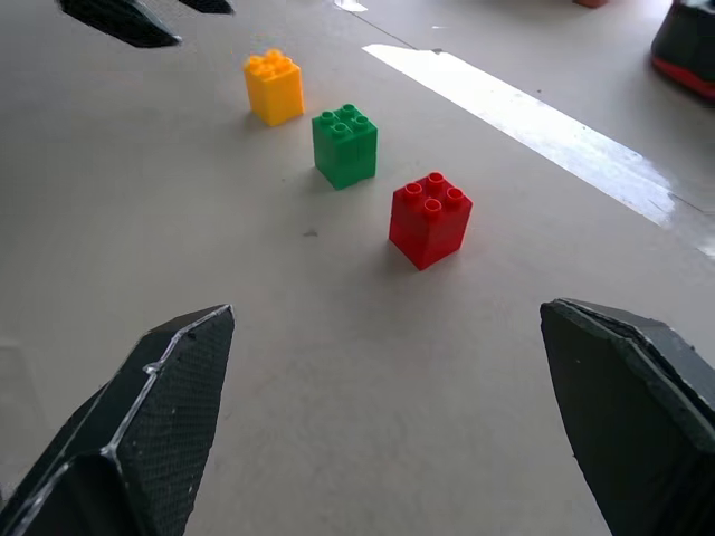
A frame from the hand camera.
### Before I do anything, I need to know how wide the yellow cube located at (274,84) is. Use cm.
4.0

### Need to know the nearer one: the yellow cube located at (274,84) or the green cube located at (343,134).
green cube

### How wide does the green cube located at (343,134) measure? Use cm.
3.9

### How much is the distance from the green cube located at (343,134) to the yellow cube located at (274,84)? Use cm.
8.6

